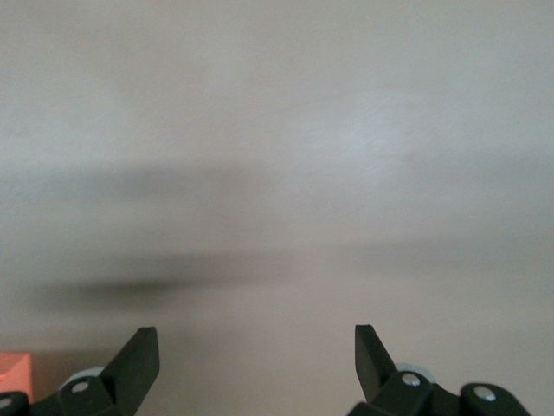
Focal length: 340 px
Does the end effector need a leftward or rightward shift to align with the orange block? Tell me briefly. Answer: left
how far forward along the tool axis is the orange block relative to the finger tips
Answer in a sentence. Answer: It's 14.8 cm.
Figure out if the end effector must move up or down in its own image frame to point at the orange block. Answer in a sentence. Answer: Go down to aim at the orange block.
